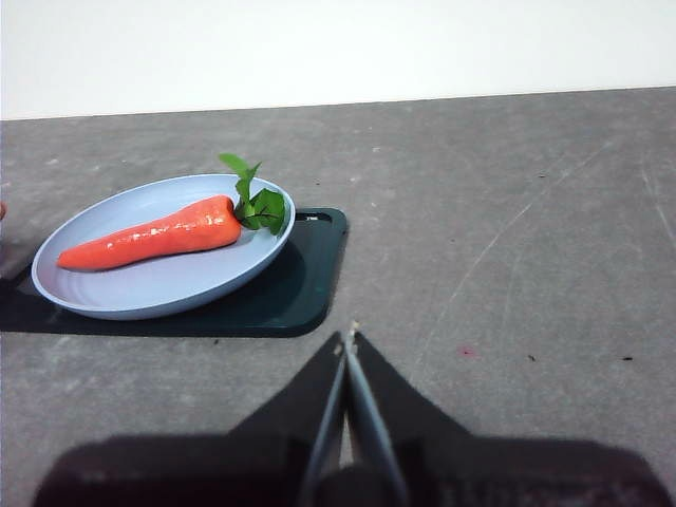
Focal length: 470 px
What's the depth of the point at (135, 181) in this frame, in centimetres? 56
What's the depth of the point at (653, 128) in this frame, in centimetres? 55
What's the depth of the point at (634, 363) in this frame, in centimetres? 27
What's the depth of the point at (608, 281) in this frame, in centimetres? 33
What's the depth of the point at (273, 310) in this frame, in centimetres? 33
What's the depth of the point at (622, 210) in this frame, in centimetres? 41
